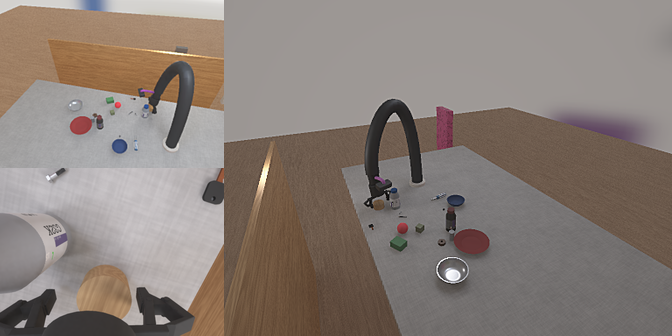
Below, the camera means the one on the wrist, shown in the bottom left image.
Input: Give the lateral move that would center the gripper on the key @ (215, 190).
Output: 11 centimetres right, roughly.
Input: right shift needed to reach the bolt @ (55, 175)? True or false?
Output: false
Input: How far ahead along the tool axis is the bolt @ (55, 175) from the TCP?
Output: About 3 centimetres along the axis.
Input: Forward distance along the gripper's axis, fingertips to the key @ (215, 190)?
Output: Around 3 centimetres forward.
